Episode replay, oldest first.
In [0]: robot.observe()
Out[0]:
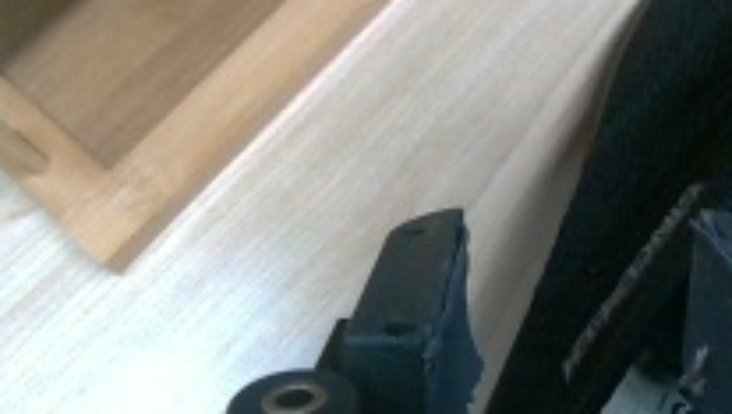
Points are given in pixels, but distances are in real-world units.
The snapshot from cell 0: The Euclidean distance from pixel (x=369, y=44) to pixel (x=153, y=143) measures 7.2 cm.
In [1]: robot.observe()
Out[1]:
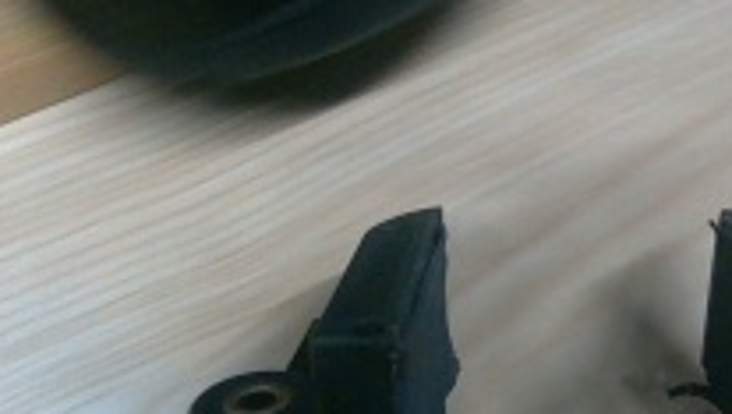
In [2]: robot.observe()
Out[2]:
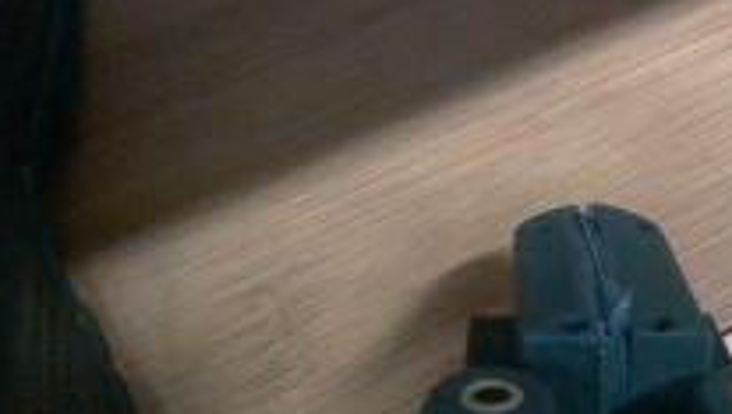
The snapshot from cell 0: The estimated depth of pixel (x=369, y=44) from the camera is 25.3 cm.
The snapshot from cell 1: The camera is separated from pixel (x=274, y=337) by 11.6 cm.
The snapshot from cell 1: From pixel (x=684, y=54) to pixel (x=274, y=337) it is 8.8 cm.
